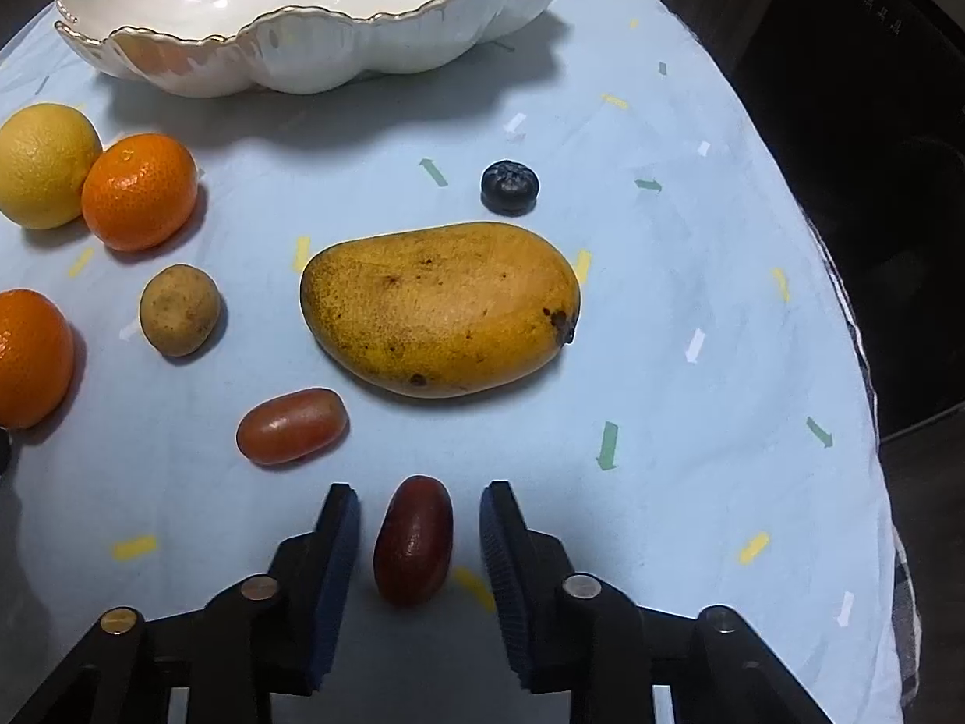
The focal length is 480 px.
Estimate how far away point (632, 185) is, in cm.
17.4
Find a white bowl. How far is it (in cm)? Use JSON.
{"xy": [295, 60], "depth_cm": 13.9}
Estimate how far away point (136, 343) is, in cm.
14.1
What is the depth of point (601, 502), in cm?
12.8
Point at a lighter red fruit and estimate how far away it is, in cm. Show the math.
Pixel: (293, 424)
Edge pixels: (238, 449), (345, 406)
Size in pixels = √((345 - 238)² + (449 - 406)²) = 115 px
Physical size ≈ 3.1 cm
Distance from the camera = focal length × physical size / size in pixels = 480 × 3.1 / 115 = 12.9 cm
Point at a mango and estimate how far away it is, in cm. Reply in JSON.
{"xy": [441, 307], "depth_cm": 11.4}
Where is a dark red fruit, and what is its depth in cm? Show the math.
Pixel: (414, 540)
Edge pixels: (378, 533), (452, 552)
Size in pixels = √((452 - 378)² + (552 - 533)²) = 76 px
Physical size ≈ 1.9 cm
Distance from the camera = focal length × physical size / size in pixels = 480 × 1.9 / 76 = 12.0 cm
